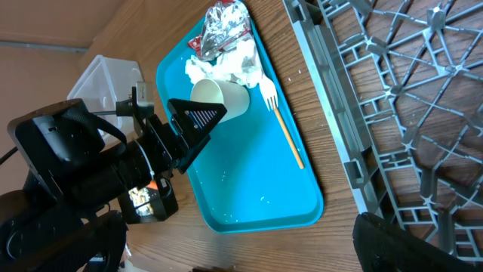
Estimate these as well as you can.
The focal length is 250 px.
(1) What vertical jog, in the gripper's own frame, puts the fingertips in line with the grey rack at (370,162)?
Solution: Move 0.085 m down.
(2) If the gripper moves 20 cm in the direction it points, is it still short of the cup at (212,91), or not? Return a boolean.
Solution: True
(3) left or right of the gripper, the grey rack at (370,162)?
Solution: Right!
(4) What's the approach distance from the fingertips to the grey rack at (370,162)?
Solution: The grey rack at (370,162) is 0.188 m ahead.
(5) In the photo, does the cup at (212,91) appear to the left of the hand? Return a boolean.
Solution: True
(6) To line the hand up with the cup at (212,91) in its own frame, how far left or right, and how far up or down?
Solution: The gripper should go 0.046 m left and 0.030 m down.
